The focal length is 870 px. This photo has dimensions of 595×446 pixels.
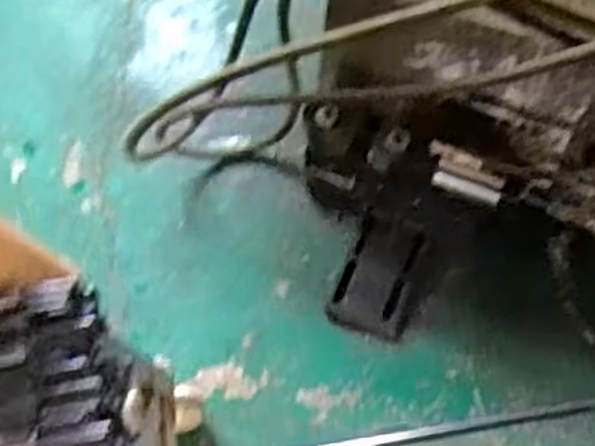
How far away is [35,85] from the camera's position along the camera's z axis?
5.458 feet

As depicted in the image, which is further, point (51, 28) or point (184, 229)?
point (51, 28)

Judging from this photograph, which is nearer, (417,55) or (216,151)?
(417,55)

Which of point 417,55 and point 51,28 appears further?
point 51,28

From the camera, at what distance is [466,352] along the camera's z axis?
4.623 ft

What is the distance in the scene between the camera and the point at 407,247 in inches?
57.44

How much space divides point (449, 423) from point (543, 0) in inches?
26.33

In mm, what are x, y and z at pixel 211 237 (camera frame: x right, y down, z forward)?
(-149, 26, 1547)

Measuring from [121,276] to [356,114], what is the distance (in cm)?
49.9

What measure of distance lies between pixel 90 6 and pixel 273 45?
0.55 metres

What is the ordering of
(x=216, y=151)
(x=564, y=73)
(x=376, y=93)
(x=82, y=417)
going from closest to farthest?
(x=82, y=417)
(x=564, y=73)
(x=376, y=93)
(x=216, y=151)

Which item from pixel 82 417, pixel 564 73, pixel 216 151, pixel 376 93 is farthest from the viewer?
pixel 216 151

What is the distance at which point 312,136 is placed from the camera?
4.800 feet

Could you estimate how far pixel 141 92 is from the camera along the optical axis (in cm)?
166.0

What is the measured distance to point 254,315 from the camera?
149.9 cm

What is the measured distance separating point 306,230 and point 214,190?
0.18m

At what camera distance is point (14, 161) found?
1601 millimetres

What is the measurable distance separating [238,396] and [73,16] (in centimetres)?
79.6

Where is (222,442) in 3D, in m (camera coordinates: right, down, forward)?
(-0.123, 0.360, 1.421)

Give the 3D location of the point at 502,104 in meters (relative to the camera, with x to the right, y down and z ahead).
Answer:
(0.318, -0.184, 1.339)

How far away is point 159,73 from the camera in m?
1.68

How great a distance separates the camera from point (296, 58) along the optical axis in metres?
1.37

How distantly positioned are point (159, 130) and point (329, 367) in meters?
0.48
